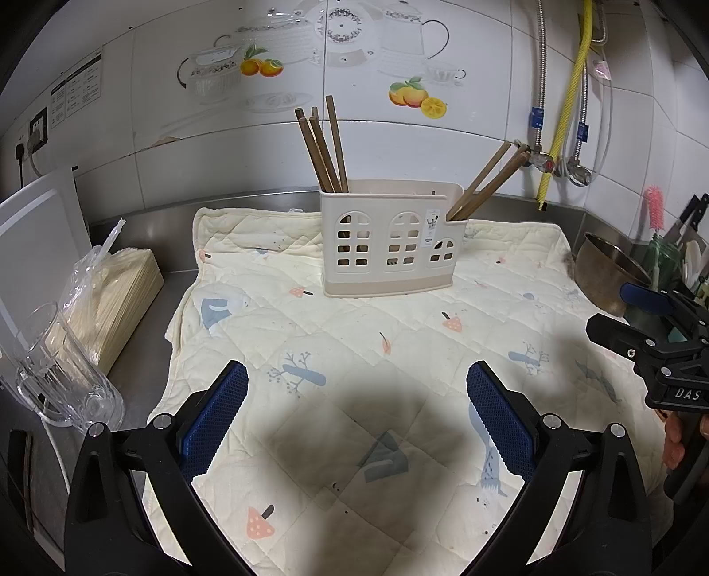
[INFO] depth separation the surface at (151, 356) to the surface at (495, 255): 20.4 centimetres
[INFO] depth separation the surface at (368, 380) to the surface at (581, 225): 25.1 centimetres
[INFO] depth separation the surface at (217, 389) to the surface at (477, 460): 10.2 centimetres
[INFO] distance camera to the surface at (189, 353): 26.3 centimetres
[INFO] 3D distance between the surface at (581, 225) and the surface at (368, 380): 66.5 centimetres
